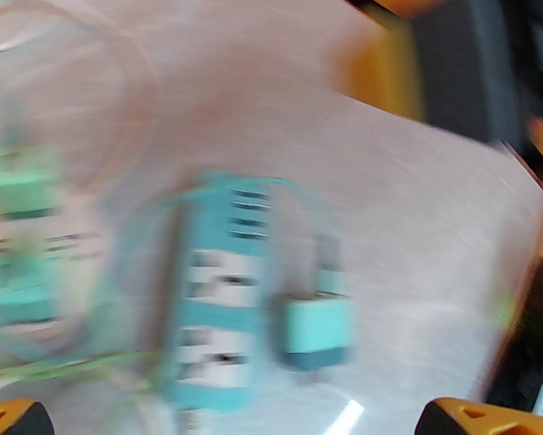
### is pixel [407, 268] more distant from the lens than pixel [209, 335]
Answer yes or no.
yes

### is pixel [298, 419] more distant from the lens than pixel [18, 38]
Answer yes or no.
no

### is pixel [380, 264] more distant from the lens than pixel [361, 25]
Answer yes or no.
no

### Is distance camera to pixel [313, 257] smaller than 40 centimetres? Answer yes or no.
yes

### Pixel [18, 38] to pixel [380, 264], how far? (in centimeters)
The vector from pixel [18, 38] to pixel [380, 264] has a length of 38.4 centimetres.

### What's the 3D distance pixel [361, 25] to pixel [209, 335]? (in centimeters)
A straight line from pixel [361, 25] to pixel [209, 335] would be 43.0 centimetres long.

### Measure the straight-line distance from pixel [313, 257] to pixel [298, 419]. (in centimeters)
The vector from pixel [313, 257] to pixel [298, 419] has a length of 11.8 centimetres.

